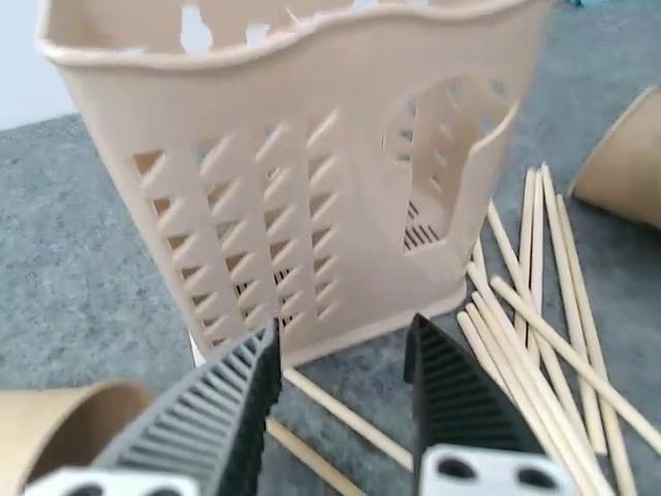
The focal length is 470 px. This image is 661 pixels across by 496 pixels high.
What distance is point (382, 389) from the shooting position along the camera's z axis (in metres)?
0.21

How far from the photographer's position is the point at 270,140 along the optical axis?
13.4 centimetres

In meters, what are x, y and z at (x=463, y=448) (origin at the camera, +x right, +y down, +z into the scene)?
(0.022, 0.033, 0.078)

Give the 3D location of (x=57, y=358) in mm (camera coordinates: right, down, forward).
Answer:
(-136, 54, 234)

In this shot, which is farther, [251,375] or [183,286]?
[183,286]

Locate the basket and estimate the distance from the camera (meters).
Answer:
(301, 176), 0.147 meters

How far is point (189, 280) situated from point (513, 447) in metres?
0.12

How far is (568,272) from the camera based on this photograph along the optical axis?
0.25m

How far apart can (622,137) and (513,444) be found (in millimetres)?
224

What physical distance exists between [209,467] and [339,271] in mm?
118

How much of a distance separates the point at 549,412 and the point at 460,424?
0.451 feet

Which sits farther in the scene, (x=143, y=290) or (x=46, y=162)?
(x=46, y=162)

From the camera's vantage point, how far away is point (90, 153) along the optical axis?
1.166 ft

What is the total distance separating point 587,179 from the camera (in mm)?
270

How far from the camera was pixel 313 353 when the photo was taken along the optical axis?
22.2cm

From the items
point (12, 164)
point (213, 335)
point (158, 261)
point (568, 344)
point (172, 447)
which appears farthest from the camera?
point (12, 164)

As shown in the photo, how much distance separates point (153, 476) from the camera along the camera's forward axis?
0.07m

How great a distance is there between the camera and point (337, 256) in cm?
18.1
